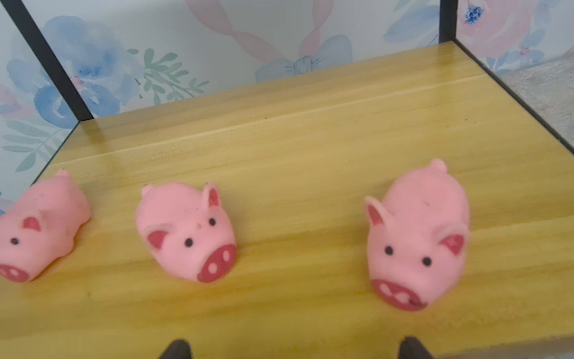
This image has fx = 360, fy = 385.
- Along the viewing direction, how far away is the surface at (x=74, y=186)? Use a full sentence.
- Measured from the camera, the surface at (x=74, y=186) is 0.182 m away.
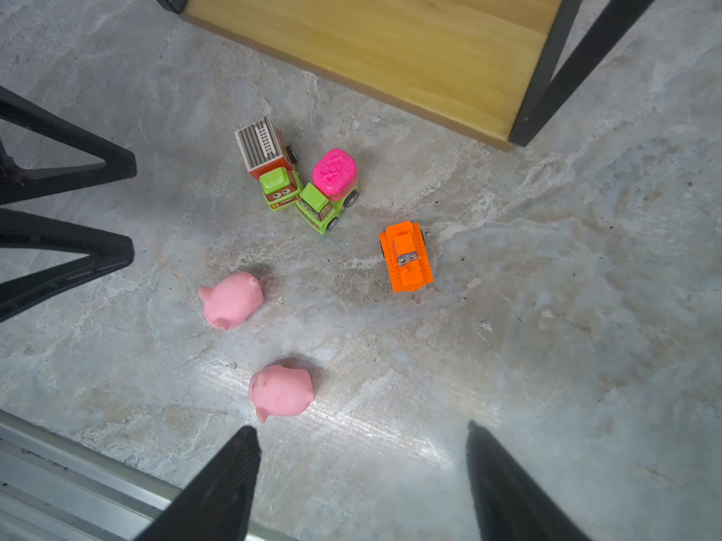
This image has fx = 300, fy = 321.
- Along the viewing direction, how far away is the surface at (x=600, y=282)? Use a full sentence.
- Measured from the camera, the surface at (x=600, y=282) is 0.212 m away.
